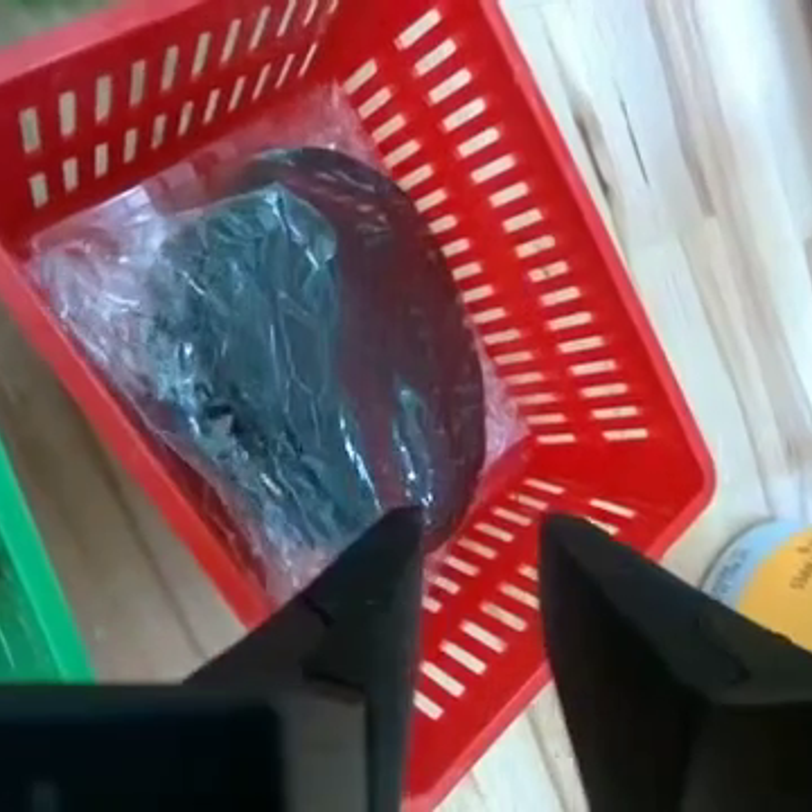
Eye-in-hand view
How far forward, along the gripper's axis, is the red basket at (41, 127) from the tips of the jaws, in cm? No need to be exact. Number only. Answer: 4
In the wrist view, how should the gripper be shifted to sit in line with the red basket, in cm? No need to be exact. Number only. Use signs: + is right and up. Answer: -8, +6
